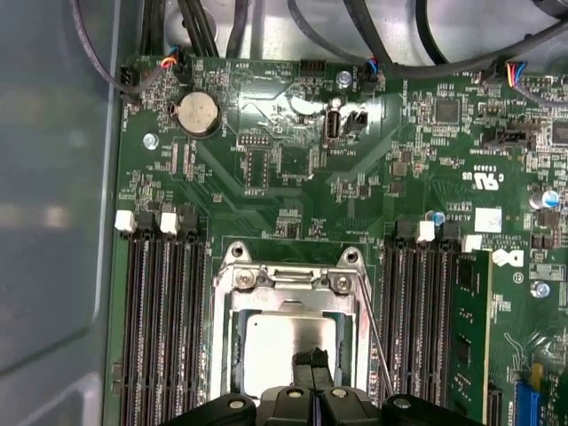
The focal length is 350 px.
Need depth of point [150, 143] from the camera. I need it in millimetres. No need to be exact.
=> ~173 mm
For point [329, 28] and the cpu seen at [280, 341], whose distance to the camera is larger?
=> Point [329, 28]
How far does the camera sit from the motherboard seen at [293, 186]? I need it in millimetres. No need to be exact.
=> ~173 mm
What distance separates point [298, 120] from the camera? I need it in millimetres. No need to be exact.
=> ~174 mm
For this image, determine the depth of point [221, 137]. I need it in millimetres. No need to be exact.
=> ~174 mm
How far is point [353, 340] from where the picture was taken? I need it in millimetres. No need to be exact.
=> ~168 mm
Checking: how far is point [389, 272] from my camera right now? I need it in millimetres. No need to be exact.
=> ~169 mm
